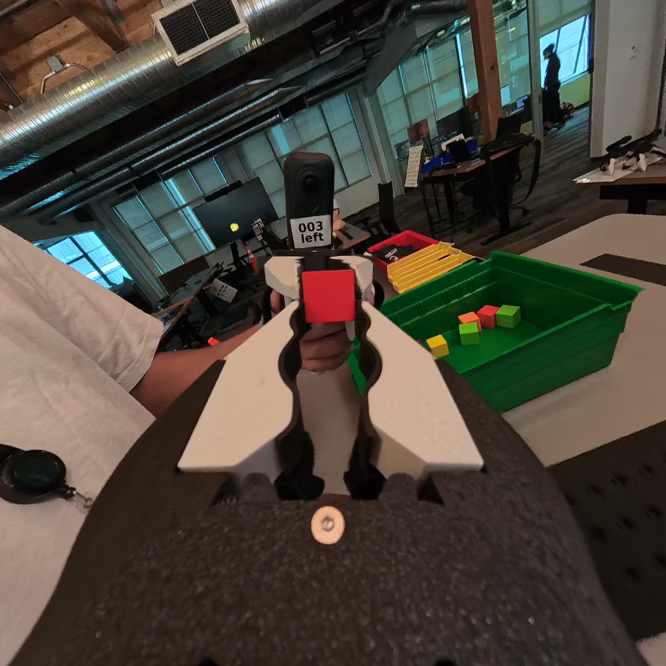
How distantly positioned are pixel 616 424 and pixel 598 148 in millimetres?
5492

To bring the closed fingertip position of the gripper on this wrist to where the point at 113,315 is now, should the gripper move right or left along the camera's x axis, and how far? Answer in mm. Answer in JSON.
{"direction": "left", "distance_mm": 271}

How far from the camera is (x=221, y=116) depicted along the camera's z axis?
488.5cm

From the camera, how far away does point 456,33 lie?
16.189 feet

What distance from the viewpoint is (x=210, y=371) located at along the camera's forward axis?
0.09m

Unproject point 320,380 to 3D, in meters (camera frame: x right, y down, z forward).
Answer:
(-0.023, 0.089, 0.527)

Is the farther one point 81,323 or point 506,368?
point 81,323

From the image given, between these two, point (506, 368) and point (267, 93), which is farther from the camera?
point (267, 93)

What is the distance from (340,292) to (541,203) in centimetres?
445.4

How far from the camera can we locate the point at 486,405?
0.08 meters

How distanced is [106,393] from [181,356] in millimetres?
102

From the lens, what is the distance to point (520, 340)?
407 mm

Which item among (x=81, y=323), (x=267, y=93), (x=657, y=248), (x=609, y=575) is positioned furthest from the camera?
(x=267, y=93)

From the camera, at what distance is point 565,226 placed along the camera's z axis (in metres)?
2.75

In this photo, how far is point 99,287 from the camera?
0.35 meters

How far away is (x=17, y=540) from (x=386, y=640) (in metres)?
0.26

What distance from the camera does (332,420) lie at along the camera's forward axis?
16.94 inches

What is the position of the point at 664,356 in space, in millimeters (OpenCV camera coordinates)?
(368, 26, 310)

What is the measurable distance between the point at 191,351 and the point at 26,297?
0.17 m

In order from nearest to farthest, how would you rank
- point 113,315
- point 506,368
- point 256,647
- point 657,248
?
point 256,647, point 506,368, point 113,315, point 657,248

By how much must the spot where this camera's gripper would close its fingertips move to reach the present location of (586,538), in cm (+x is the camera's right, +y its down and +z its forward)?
(18.5, 16.4, 5.1)

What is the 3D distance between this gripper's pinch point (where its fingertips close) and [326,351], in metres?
0.10

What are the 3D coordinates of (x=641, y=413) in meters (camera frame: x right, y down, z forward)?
(0.302, 0.079, 0.274)

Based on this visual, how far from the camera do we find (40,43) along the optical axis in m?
2.69

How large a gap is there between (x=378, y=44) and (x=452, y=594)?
274.69 inches

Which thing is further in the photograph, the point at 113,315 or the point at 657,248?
the point at 657,248

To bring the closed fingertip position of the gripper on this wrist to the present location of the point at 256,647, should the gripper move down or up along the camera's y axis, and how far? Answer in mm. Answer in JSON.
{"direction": "down", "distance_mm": 57}
